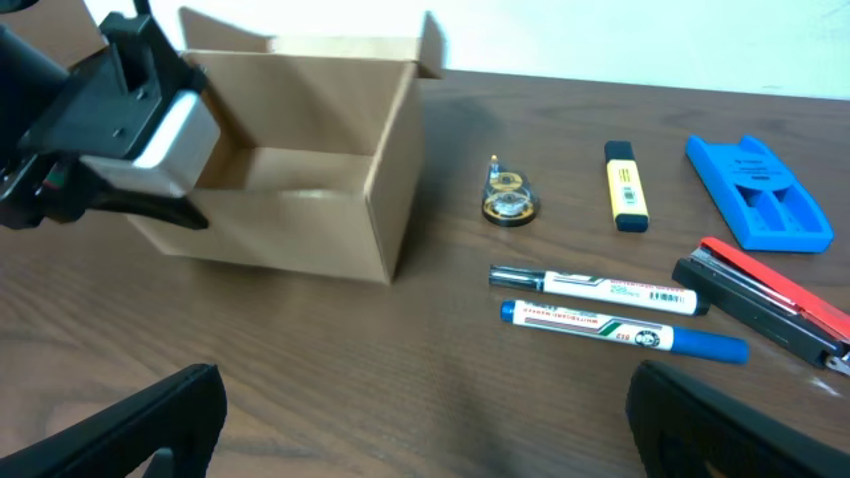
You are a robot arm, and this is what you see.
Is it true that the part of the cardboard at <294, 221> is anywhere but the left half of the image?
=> No
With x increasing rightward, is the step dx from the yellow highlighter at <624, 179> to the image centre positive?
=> No
